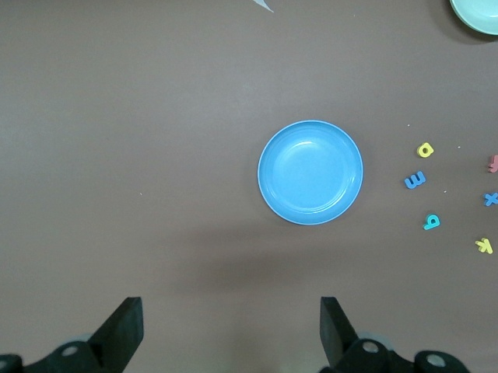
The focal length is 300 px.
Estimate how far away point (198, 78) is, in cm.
56.9
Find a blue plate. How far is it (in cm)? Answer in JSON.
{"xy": [310, 172], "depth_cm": 58.1}
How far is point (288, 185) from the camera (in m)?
0.584
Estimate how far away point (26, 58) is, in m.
0.570
